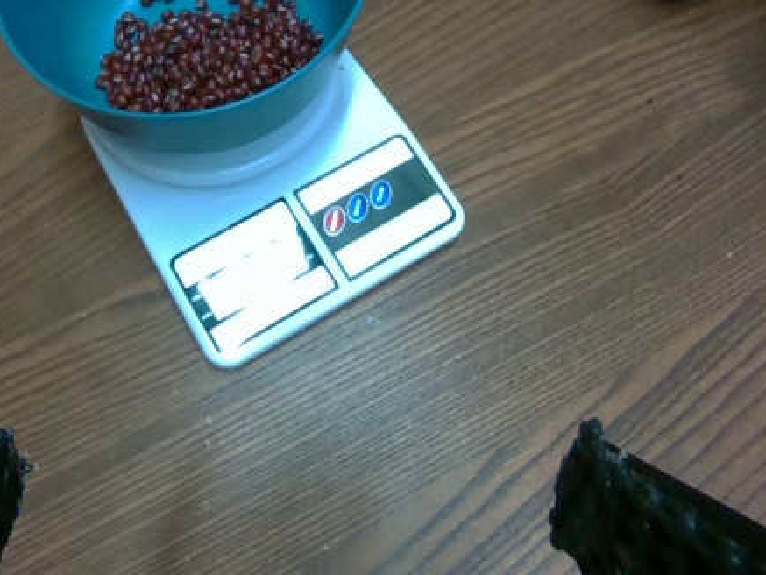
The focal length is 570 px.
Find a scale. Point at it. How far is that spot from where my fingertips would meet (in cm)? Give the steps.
Where the fingertips would meet: pixel (292, 462), depth ≈ 9.5 cm
Scale: pixel (283, 221), depth ≈ 29.3 cm
Ahead = object depth - fingertip depth = 29.3 - 9.5 = 19.8 cm
Right of the fingertips ≈ -0.7 cm
Down from the fingertips ≈ -5.4 cm
Total distance = sqrt(ahead^2 + right^2 + down^2) = sqrt(19.8^2 + (-0.7)^2 + (-5.4)^2) = 20.5 cm
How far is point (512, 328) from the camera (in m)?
0.291
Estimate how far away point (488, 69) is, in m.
0.345
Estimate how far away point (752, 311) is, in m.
0.291
